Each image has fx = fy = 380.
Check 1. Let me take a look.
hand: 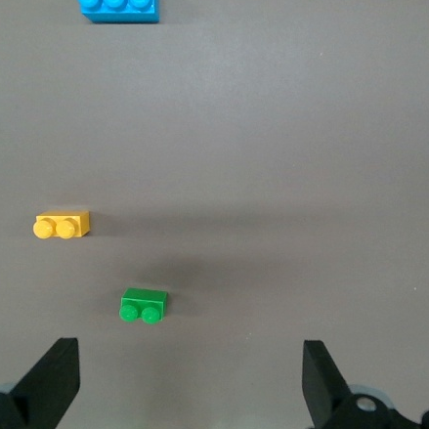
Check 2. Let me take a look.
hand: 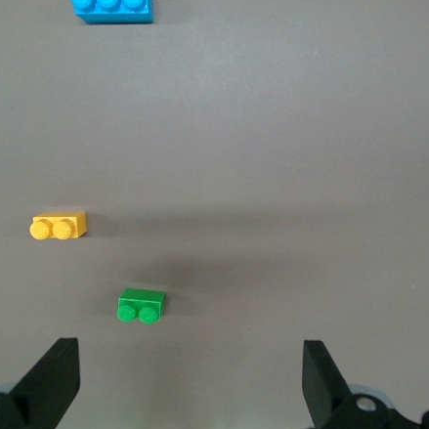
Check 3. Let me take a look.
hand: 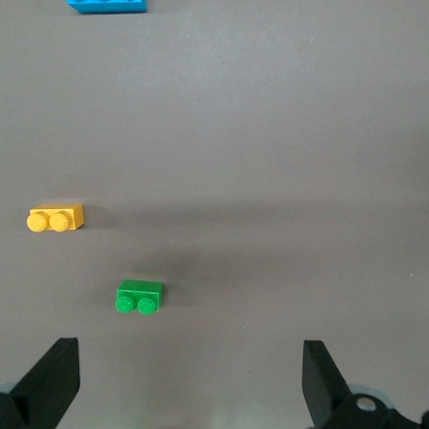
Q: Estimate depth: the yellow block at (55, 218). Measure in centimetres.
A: Estimated at 52.1 cm.
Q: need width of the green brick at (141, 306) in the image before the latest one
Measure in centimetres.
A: About 6.5 cm, judging by the image.
